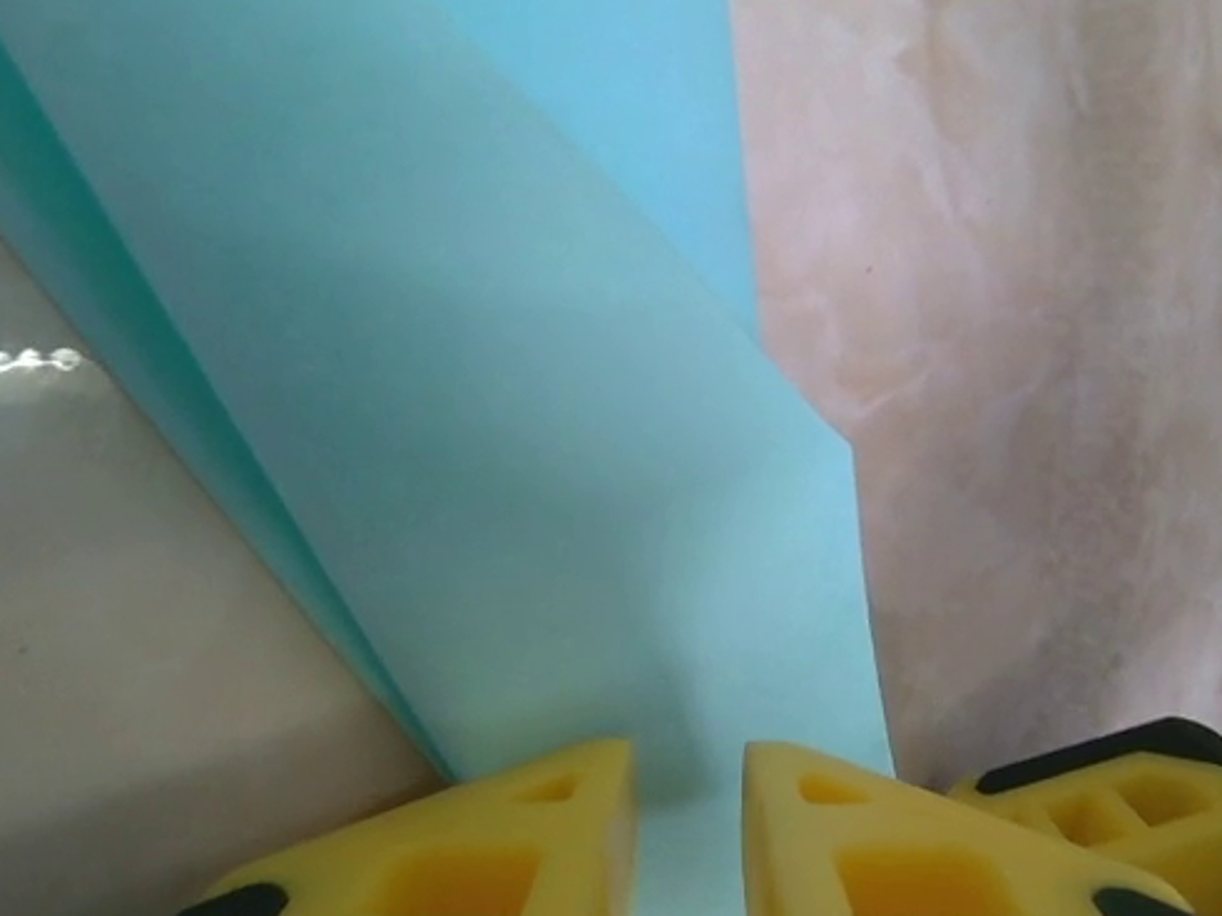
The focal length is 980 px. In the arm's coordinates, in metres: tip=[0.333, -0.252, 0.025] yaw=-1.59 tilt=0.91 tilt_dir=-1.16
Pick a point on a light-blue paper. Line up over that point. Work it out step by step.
Light-blue paper: at (347, 120)
Going straight down, the gripper lands at: (680, 781)
Error right in the image ≈ -0.032 m
Error up in the image ≈ 0.058 m
Image right, in the arm's axes = (cos(yaw), sin(yaw)) = (cos(-1.59), sin(-1.59)) = (-0.019, -1.000)
Image up, in the arm's axes = (-sin(yaw), cos(yaw)) = (1.000, -0.019)
Move = error right · image right + error up · image up = -0.032 · (-0.019, -1.000) + 0.058 · (1.000, -0.019) = (0.059, 0.031) m
New position = tip + move = (0.333, -0.252) + (0.059, 0.031) = (0.392, -0.221) m
Distance to move = √(0.059² + 0.031²) = 0.067 m
Lined up to begin with (within 0.02 m)? 0.067 ≥ 0.02, so no
